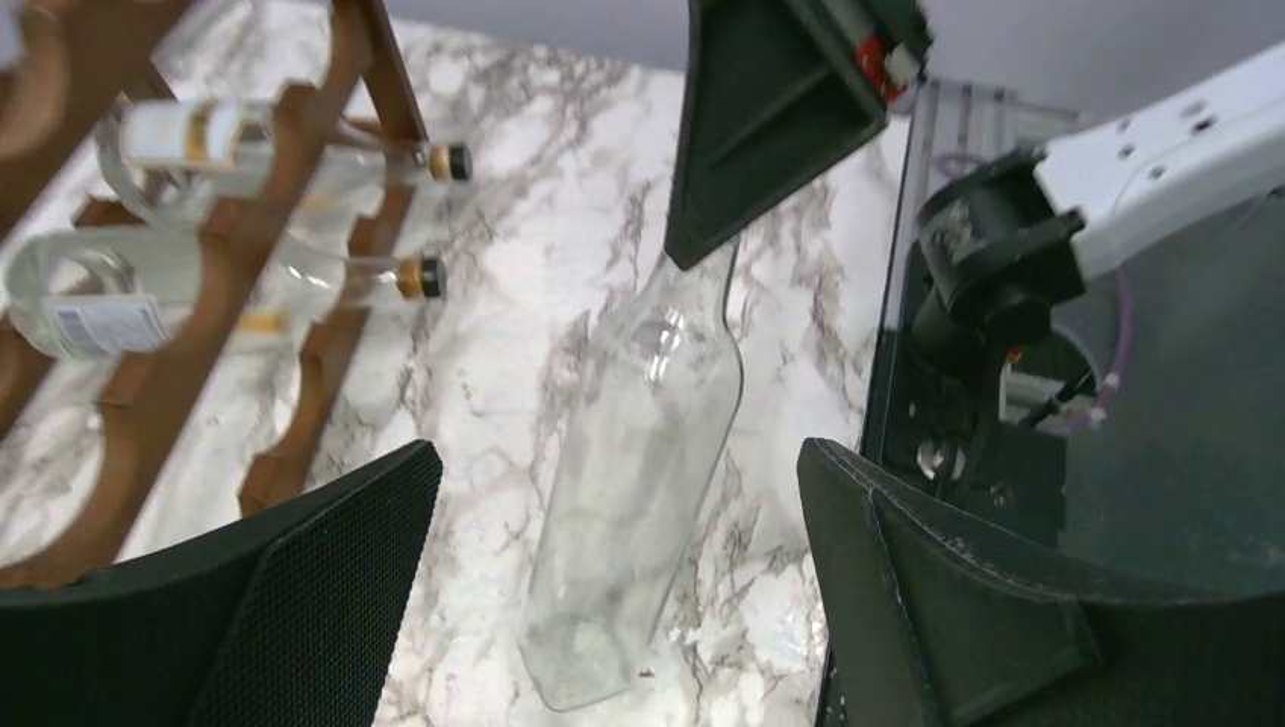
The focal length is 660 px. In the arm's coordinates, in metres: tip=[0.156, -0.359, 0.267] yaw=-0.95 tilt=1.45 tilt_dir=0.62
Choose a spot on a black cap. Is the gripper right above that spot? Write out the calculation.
Black cap: at (431, 264)
Where the gripper would land: (634, 655)
Offset right in the picture ≈ -0.133 m
Offset up in the picture ≈ 0.229 m
Picture right, in the arm's axes = (cos(yaw), sin(yaw)) = (cos(-0.95), sin(-0.95)) = (0.582, -0.813)
Picture up, in the arm's axes = (-sin(yaw), cos(yaw)) = (0.813, 0.582)
Move = offset right × picture right + offset up × picture up = -0.133 × (0.582, -0.813) + 0.229 × (0.813, 0.582) = (0.109, 0.241) m
Target = tip + move = (0.156, -0.359) + (0.109, 0.241) = (0.265, -0.118) m
Distance to move = √(0.109² + 0.241²) = 0.265 m
Lined up (within 0.02 m)? 0.265 ≥ 0.02, so no
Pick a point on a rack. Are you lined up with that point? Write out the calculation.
Rack: at (91, 38)
Where the gripper would land: (634, 655)
Offset right in the picture ≈ -0.198 m
Offset up in the picture ≈ 0.171 m
Picture right, in the arm's axes = (cos(yaw), sin(yaw)) = (cos(-0.95), sin(-0.95)) = (0.582, -0.813)
Picture up, in the arm's axes = (-sin(yaw), cos(yaw)) = (0.813, 0.582)
Move = offset right × picture right + offset up × picture up = -0.198 × (0.582, -0.813) + 0.171 × (0.813, 0.582) = (0.024, 0.260) m
Target = tip + move = (0.156, -0.359) + (0.024, 0.260) = (0.180, -0.099) m
Distance to move = √(0.024² + 0.260²) = 0.261 m
Lined up (within 0.02 m)? 0.261 ≥ 0.02, so no
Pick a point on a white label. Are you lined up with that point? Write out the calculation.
White label: at (109, 324)
Where the gripper would land: (634, 655)
Offset right in the picture ≈ -0.323 m
Offset up in the picture ≈ 0.179 m
Picture right, in the arm's axes = (cos(yaw), sin(yaw)) = (cos(-0.95), sin(-0.95)) = (0.582, -0.813)
Picture up, in the arm's axes = (-sin(yaw), cos(yaw)) = (0.813, 0.582)
Move = offset right × picture right + offset up × picture up = -0.323 × (0.582, -0.813) + 0.179 × (0.813, 0.582) = (-0.042, 0.367) m
Target = tip + move = (0.156, -0.359) + (-0.042, 0.367) = (0.114, 0.008) m
Distance to move = √((-0.042)² + 0.367²) = 0.369 m
Lined up (within 0.02 m)? 0.369 ≥ 0.02, so no
